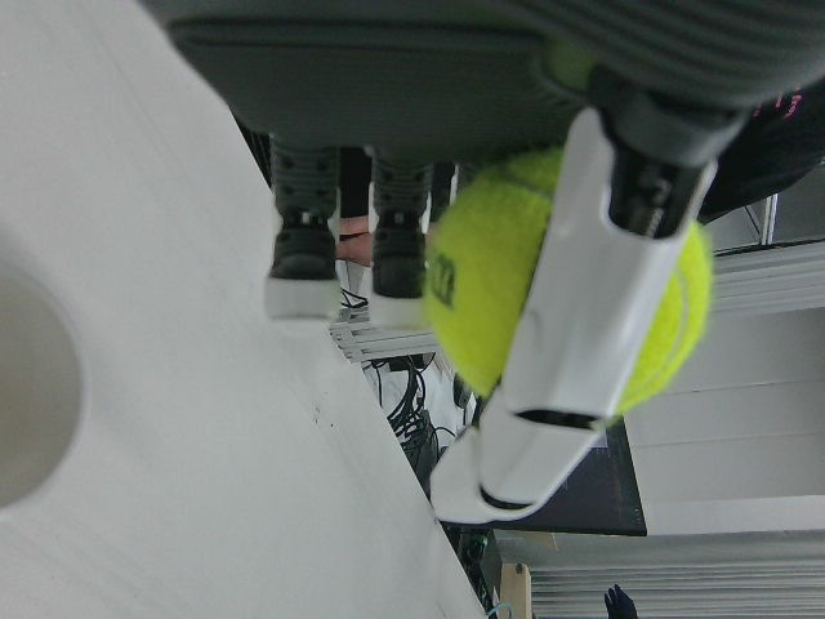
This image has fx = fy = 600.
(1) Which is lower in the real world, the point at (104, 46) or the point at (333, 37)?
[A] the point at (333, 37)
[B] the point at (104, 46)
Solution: B
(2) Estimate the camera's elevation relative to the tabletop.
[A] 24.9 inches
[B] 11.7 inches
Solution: B
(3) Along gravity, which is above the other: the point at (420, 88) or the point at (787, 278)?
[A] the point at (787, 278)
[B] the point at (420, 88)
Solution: A
